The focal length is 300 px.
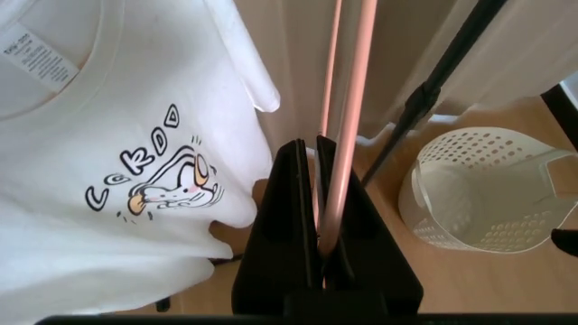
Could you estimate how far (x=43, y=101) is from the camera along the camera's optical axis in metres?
0.23

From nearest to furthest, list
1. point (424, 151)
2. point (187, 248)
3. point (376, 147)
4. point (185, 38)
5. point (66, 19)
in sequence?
1. point (66, 19)
2. point (185, 38)
3. point (187, 248)
4. point (424, 151)
5. point (376, 147)

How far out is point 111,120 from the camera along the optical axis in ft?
0.96

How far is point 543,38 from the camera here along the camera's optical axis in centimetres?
84.8

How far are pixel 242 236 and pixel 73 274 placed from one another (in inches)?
32.43

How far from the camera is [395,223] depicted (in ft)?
3.74

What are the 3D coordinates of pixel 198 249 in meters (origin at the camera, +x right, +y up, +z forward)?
(-0.186, -0.181, 0.611)

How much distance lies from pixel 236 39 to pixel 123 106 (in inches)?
7.03

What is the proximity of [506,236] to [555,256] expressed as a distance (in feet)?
1.09

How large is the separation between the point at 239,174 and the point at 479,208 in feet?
3.09

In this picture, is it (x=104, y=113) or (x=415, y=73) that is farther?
(x=415, y=73)

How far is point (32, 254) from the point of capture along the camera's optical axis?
27.8cm

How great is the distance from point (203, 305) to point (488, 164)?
1.15 meters

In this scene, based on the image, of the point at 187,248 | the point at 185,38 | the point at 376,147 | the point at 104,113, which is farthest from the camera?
the point at 376,147

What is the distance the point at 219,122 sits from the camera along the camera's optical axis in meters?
0.49

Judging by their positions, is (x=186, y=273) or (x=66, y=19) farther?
(x=186, y=273)

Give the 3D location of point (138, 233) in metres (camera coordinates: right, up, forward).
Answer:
(-0.213, -0.102, 0.420)

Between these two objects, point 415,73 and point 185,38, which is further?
point 415,73

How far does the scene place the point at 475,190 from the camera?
1.14 meters

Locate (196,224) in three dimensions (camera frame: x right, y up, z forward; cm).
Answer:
(-19.7, -13.4, 63.7)

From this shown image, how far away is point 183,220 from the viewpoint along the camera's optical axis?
1.941 ft

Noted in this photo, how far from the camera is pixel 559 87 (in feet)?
3.99

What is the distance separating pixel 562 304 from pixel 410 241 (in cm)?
52.0
